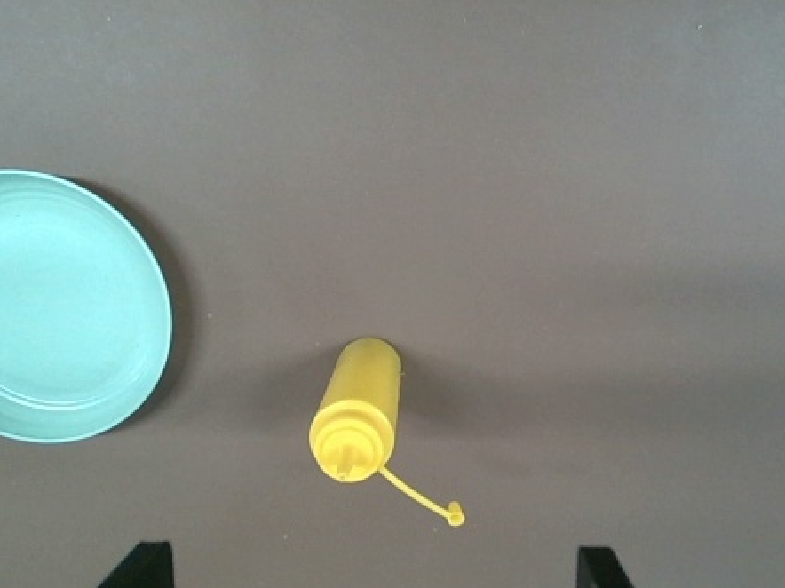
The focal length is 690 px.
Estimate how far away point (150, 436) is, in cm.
53.3
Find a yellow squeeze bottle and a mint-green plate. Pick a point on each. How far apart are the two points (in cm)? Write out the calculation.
Yellow squeeze bottle: at (354, 425), depth ≈ 36.7 cm
Mint-green plate: at (29, 301), depth ≈ 49.8 cm
Offset across the image ≈ 26.1 cm
Depth offset = 49.8 − 36.7 = 13.1 cm
Total distance = √(offset across the image² + depth offset²) = √(26.1² + 13.1²) = 29.2 cm
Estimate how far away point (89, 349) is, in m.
0.508
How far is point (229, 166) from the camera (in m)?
0.483
